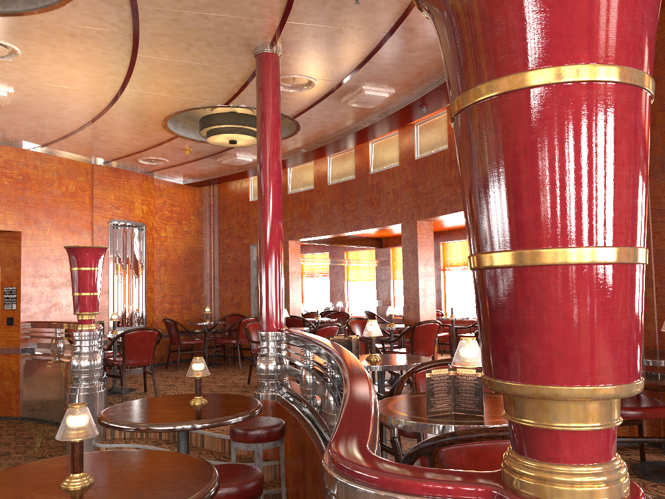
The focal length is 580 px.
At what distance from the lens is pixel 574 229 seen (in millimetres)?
727

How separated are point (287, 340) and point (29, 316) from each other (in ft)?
16.0

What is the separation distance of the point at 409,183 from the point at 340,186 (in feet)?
5.12

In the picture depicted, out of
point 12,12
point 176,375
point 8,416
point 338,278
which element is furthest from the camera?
point 338,278

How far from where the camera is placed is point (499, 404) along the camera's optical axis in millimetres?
2152

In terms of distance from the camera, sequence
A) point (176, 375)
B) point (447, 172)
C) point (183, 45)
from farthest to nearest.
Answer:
point (176, 375) > point (447, 172) > point (183, 45)

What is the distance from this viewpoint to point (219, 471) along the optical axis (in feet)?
8.56

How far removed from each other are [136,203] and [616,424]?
9199 mm

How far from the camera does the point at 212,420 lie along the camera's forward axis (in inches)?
108

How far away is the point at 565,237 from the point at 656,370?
4012 millimetres

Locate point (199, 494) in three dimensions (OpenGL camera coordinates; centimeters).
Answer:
(-40, -71, -172)

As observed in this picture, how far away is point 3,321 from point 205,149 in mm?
3505

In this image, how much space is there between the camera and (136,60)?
5.00 metres

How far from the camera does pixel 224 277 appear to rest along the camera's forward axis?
1075 centimetres

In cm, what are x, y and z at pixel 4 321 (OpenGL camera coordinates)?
(-430, -85, -756)

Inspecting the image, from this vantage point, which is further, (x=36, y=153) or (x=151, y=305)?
(x=151, y=305)

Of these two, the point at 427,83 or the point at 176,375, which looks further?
the point at 176,375

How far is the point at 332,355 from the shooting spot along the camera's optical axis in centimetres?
275

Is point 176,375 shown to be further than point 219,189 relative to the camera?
No

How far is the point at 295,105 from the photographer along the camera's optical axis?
6303 millimetres

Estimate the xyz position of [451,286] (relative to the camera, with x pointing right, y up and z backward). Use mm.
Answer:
(2199, -544, -10684)

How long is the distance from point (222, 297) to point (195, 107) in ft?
16.7

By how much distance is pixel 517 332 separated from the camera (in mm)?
762
